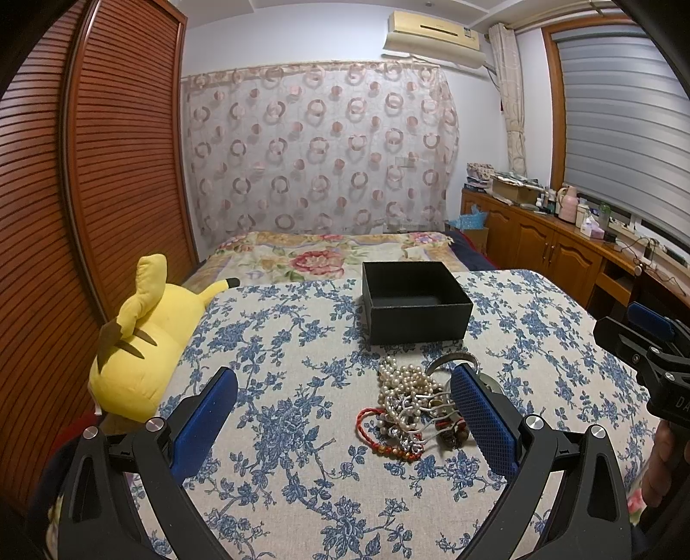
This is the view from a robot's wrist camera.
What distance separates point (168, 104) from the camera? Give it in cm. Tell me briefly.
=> I'd estimate 77.6 centimeters.
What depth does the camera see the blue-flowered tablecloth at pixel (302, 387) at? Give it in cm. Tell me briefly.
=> About 26.7 centimeters.
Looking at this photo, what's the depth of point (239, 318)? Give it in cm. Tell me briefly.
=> Point (239, 318) sits about 37.8 centimeters away.
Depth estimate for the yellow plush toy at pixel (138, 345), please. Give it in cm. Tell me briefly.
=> Around 42.6 centimeters.
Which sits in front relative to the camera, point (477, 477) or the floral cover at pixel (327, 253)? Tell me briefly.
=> Point (477, 477) is nearer the lens.
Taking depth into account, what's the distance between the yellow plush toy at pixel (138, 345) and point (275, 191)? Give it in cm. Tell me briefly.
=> Best guess: 183.0 centimeters.
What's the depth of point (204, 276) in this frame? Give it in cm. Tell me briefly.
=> 102.2 centimeters from the camera.
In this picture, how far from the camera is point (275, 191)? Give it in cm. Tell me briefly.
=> I'd say 199.3 centimeters.
